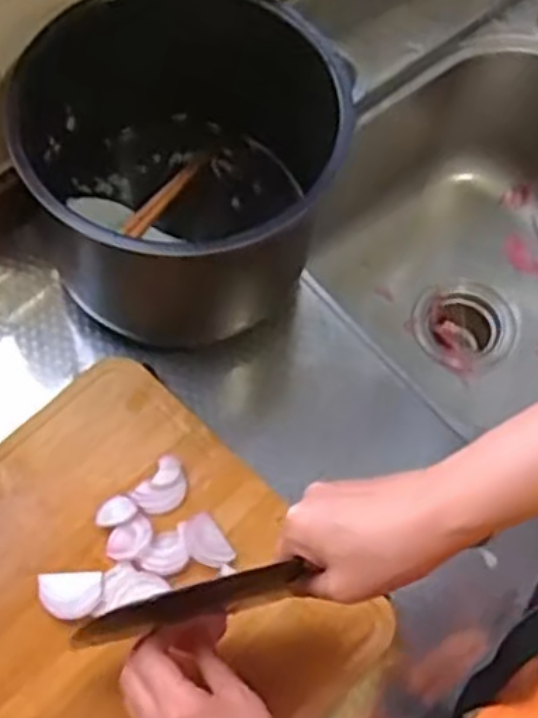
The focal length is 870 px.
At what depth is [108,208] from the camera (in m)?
0.755

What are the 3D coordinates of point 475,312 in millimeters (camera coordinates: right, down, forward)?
(223, -45, 1003)

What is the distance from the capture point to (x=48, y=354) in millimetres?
1002

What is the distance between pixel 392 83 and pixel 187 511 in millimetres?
473

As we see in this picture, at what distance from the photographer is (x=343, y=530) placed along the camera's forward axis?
48.7 centimetres

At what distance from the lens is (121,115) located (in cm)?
76.2

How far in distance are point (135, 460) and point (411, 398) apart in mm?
238

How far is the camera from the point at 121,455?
661mm

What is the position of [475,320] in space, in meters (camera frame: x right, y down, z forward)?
(0.224, -0.036, 1.004)

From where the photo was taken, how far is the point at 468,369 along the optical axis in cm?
95.3

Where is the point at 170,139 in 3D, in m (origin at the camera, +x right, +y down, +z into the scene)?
(-0.089, -0.186, 0.790)

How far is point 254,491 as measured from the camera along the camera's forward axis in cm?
65.3

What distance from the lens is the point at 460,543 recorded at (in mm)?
455

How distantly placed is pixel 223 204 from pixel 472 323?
0.358 metres

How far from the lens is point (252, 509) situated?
2.115ft
